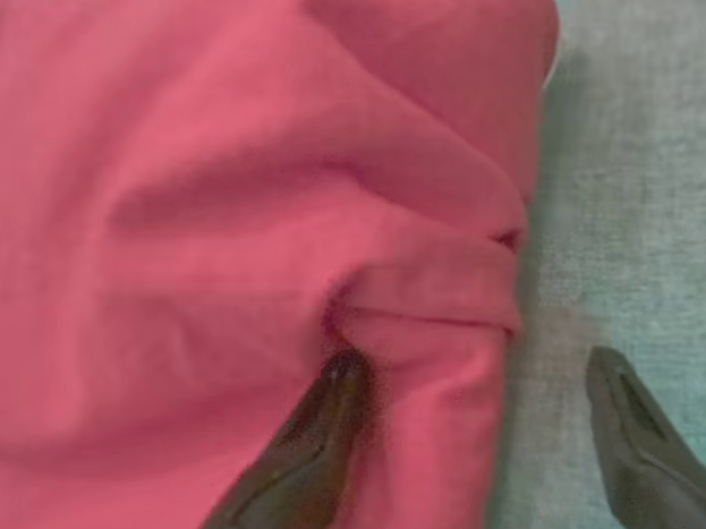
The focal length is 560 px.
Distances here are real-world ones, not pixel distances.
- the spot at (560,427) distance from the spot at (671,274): 34 mm.
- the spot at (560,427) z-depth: 91 mm.
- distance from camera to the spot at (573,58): 118 mm.
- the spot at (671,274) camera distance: 90 mm.
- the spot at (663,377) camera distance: 84 mm.
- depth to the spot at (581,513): 84 mm.
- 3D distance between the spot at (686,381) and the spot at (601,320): 18 mm.
